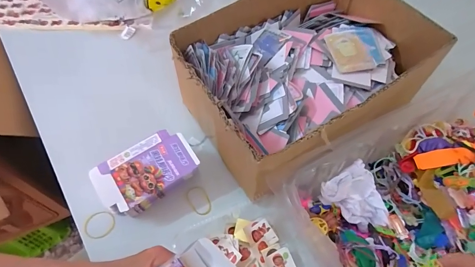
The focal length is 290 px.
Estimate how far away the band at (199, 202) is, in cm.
47.6
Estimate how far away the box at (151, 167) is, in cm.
46.1
